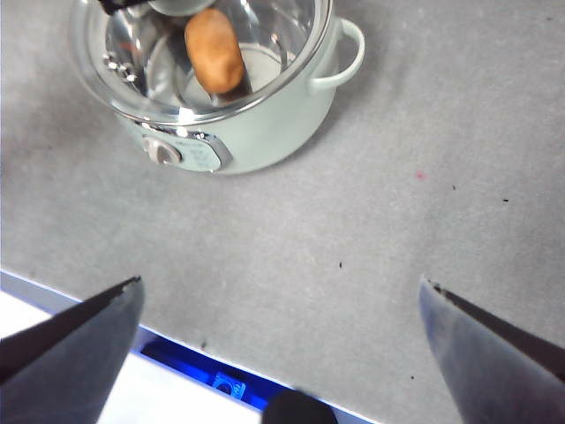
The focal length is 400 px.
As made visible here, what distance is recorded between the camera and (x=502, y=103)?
45.8cm

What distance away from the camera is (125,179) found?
1.585 ft

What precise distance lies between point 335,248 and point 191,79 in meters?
0.257

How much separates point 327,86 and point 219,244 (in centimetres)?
20.7

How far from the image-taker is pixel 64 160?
500 millimetres

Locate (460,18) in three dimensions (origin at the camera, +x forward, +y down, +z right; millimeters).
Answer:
(500, -241, 214)

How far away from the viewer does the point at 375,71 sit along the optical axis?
49.1 cm

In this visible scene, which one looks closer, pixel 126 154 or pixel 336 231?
pixel 336 231

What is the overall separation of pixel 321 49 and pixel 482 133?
219 mm

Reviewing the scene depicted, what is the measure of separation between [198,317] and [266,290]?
7.7cm

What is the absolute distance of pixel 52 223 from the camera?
0.475m

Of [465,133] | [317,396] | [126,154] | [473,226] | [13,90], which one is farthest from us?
[13,90]

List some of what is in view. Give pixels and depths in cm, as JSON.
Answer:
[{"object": "pot", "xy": [257, 132], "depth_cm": 37.6}, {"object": "orange-brown potato", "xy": [214, 49], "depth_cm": 38.8}]

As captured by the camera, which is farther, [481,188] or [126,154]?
[126,154]

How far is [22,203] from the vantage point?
488 millimetres

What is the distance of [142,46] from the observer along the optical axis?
42.7cm

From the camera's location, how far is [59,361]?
0.086m

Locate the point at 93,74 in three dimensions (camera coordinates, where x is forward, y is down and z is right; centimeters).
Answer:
(36.0, -12.2, -17.6)
